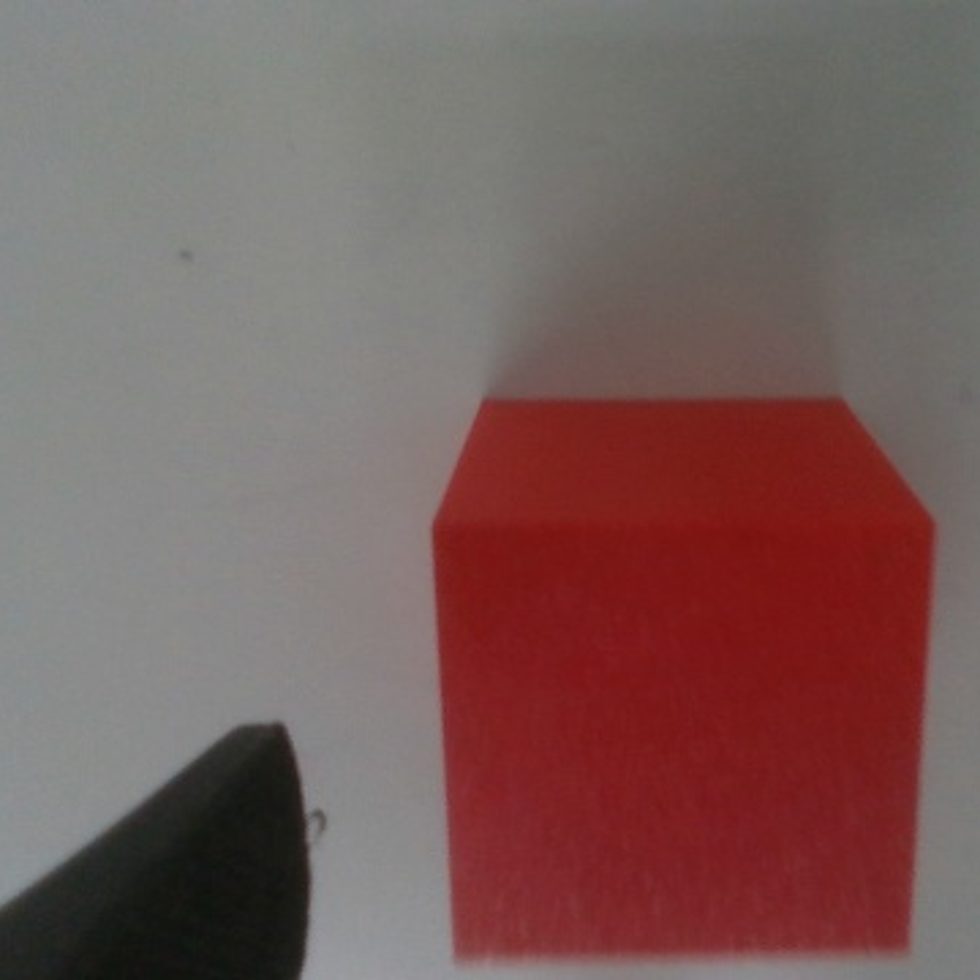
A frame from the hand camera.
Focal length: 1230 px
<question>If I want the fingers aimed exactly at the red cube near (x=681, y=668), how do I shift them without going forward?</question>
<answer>Left 1 millimeter, up 13 millimeters.</answer>
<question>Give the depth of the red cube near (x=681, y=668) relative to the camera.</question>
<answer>119 millimeters.</answer>
